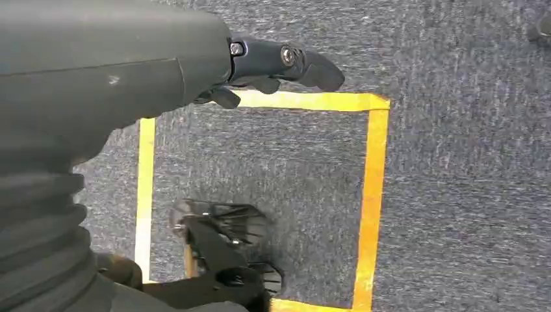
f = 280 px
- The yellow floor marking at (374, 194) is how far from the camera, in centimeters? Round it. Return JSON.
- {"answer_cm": 38}
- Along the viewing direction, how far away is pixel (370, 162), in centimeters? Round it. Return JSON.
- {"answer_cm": 37}
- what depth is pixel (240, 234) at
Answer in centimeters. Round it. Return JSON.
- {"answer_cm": 41}
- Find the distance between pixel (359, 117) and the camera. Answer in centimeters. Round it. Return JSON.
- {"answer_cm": 37}
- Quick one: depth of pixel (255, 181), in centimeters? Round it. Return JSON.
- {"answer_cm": 41}
